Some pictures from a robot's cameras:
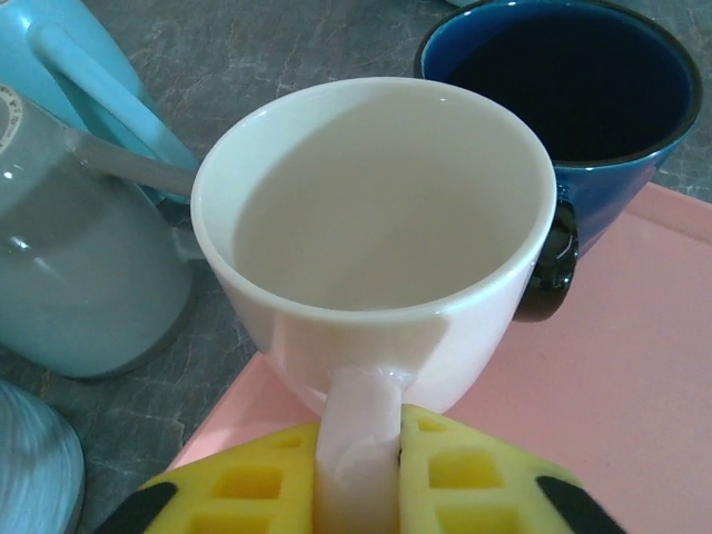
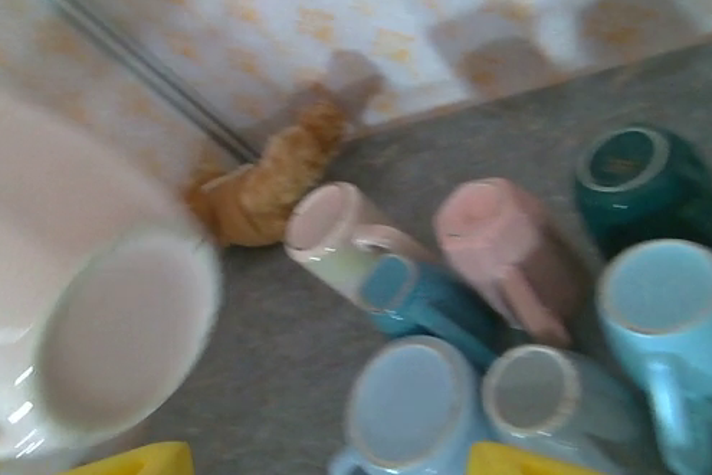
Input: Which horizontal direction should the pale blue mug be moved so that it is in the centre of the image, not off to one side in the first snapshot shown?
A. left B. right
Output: B. right
